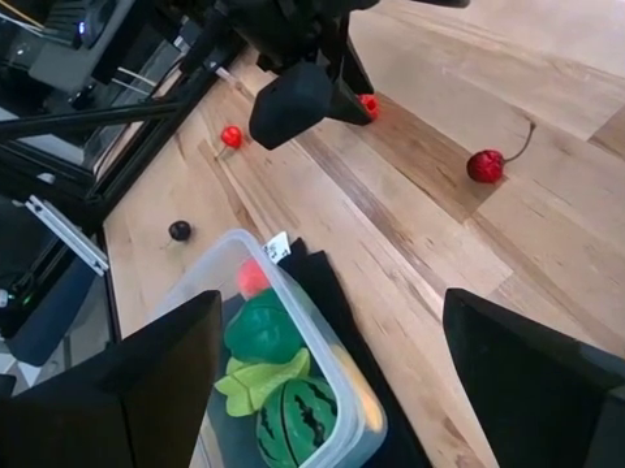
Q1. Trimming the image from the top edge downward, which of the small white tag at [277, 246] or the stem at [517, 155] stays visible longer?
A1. the small white tag

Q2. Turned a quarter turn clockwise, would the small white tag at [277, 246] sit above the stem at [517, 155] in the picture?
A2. yes

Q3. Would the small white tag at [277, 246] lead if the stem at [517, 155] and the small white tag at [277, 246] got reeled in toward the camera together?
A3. no

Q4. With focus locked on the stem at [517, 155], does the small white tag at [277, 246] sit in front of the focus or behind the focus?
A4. behind the focus

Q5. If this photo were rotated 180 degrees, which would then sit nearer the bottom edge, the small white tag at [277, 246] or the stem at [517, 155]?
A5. the stem

